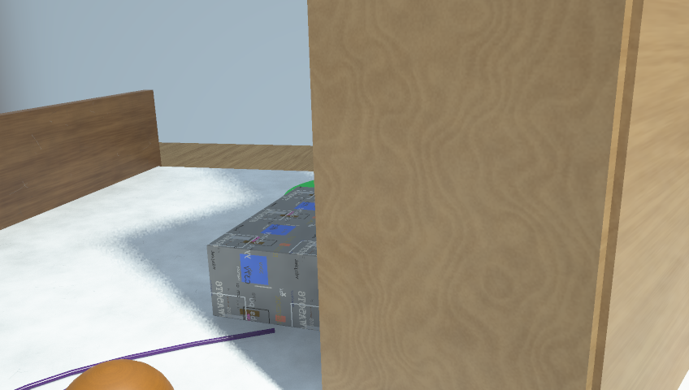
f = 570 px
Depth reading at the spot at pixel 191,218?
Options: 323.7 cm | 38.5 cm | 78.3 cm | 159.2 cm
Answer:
78.3 cm
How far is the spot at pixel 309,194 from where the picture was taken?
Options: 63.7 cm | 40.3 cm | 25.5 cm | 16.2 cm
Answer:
63.7 cm
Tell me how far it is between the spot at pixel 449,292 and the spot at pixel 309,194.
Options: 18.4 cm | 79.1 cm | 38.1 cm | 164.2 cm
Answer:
38.1 cm
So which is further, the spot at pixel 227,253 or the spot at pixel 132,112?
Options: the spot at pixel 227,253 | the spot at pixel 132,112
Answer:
the spot at pixel 132,112
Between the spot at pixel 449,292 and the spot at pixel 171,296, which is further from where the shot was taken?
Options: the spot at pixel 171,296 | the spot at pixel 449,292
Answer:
the spot at pixel 171,296
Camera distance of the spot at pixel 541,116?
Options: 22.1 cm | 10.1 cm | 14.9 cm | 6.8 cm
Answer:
22.1 cm
